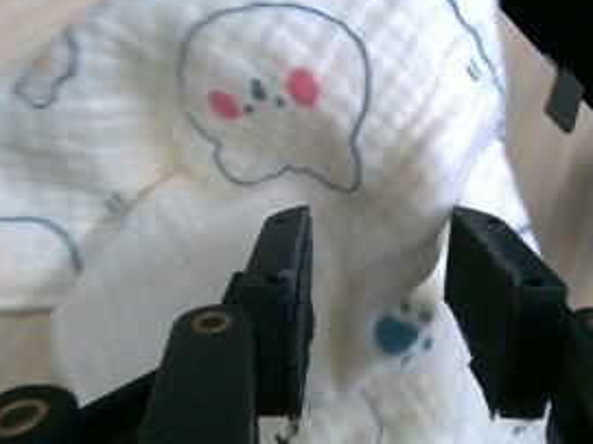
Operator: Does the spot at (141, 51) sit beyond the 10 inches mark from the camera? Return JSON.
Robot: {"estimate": false}
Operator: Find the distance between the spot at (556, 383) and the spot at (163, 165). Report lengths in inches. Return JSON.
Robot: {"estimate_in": 4.7}
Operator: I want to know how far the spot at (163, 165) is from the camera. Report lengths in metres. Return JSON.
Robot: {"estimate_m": 0.148}
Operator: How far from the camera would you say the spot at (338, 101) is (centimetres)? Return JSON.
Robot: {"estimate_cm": 12.8}
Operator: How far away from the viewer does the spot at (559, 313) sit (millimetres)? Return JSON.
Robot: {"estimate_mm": 68}
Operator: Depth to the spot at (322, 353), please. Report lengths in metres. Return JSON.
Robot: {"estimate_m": 0.133}
